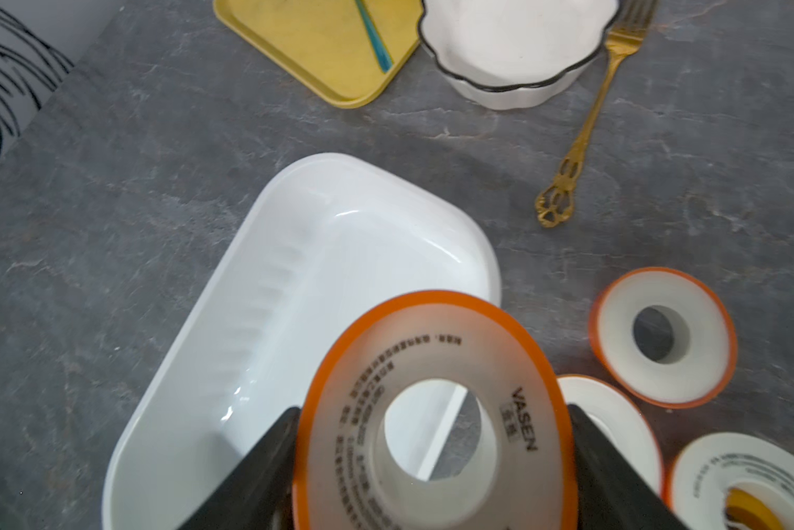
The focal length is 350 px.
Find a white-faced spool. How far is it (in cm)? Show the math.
Pixel: (681, 380)
Endpoints: (620, 383), (711, 291)
Apparent size = √((711 − 620)² + (383 − 291)²) = 129 px
Actual size ≈ 7.2 cm
Depth = focal length × actual size ÷ apparent size = 350 × 7.2 ÷ 129 = 19.5 cm
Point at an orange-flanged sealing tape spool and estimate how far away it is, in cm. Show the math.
Pixel: (433, 335)
Endpoints: (301, 415), (568, 415)
Apparent size = 568 − 301 = 267 px
Actual size ≈ 6.1 cm
Depth = focal length × actual size ÷ apparent size = 350 × 6.1 ÷ 267 = 8.0 cm
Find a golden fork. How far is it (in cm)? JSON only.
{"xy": [555, 201], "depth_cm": 25.3}
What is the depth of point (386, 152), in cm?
29.0
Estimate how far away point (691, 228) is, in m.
0.23
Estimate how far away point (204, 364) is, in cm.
23.2
